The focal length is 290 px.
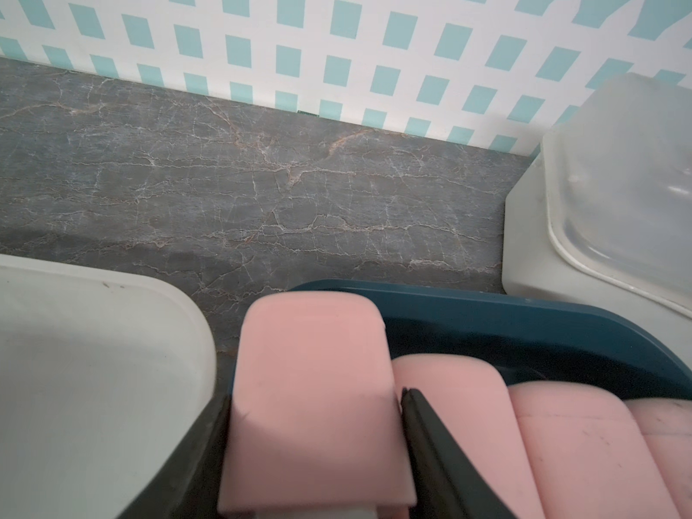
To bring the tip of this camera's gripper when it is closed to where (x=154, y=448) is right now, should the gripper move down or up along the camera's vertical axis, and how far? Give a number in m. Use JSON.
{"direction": "down", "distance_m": 0.049}

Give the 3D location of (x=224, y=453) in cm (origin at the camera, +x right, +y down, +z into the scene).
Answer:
(-3.4, 5.0, 7.8)

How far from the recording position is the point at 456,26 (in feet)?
1.034

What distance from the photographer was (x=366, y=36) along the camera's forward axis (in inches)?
12.62

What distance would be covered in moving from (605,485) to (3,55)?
2.206 ft

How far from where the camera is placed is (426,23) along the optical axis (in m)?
0.313

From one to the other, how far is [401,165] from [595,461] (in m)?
0.273

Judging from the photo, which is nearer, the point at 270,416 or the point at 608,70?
the point at 270,416

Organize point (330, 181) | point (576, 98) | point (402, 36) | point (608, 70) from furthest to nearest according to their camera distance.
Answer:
point (576, 98) > point (608, 70) > point (402, 36) > point (330, 181)

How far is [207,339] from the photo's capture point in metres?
0.129

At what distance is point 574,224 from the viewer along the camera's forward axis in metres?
0.209

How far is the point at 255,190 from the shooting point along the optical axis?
0.269 m

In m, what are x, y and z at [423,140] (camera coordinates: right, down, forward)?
(0.093, -0.138, 0.368)

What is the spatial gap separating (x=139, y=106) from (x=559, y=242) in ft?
1.348

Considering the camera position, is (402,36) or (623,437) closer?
(623,437)

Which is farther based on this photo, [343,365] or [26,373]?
[26,373]

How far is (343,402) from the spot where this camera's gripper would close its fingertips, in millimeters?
23

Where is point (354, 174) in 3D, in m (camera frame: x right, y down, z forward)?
(0.007, -0.085, 0.310)

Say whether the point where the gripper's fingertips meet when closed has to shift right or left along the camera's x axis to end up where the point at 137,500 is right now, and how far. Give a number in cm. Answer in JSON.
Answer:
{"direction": "left", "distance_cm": 3.2}

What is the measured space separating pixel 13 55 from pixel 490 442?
622 millimetres

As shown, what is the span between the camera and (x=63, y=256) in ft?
0.639

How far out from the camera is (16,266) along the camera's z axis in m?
0.123

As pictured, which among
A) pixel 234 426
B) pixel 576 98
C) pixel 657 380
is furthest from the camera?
pixel 576 98

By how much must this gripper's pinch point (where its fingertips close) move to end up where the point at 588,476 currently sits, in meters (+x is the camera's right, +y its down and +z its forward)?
(0.100, 0.028, 0.026)

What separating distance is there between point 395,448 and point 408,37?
1.216ft

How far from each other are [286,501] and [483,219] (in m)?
0.302

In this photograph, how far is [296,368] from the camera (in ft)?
0.268
